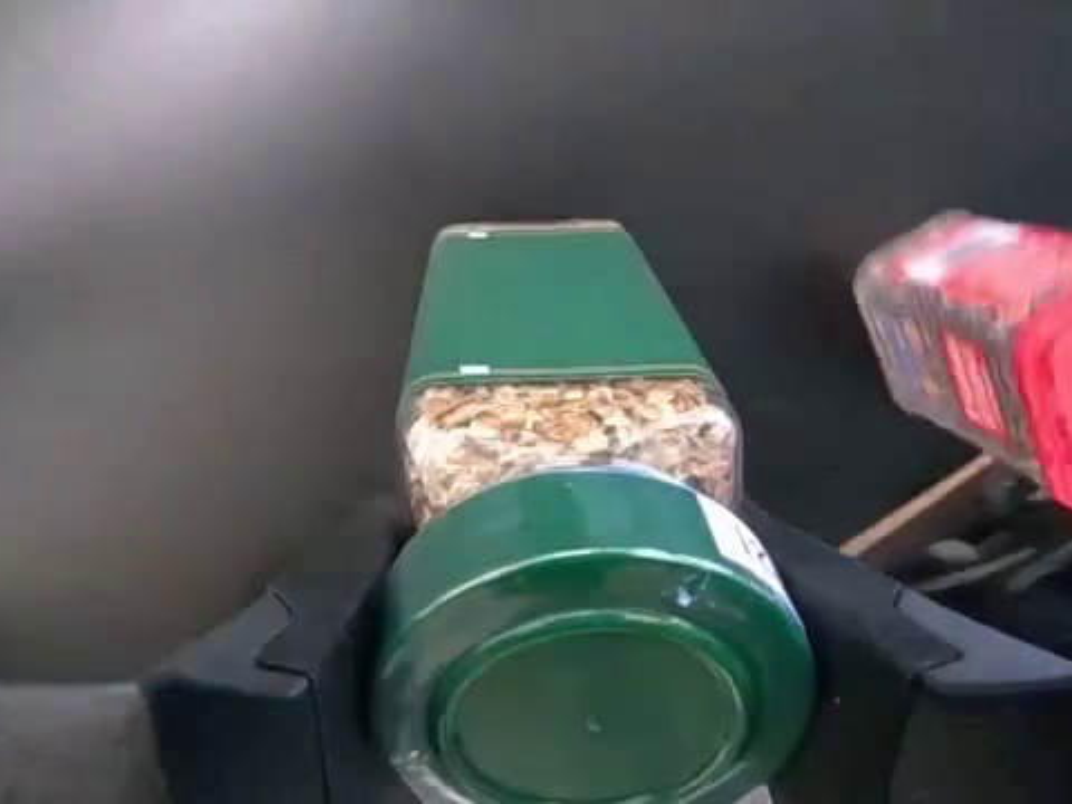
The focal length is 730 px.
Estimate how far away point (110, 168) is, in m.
0.214
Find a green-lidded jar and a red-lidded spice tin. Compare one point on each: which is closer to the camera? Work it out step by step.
Green-lidded jar: at (599, 671), depth ≈ 6.5 cm
Red-lidded spice tin: at (1030, 320), depth ≈ 18.7 cm
Depths: 6.5 < 18.7
Closer: green-lidded jar
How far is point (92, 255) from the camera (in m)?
0.222
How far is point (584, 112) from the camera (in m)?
0.225
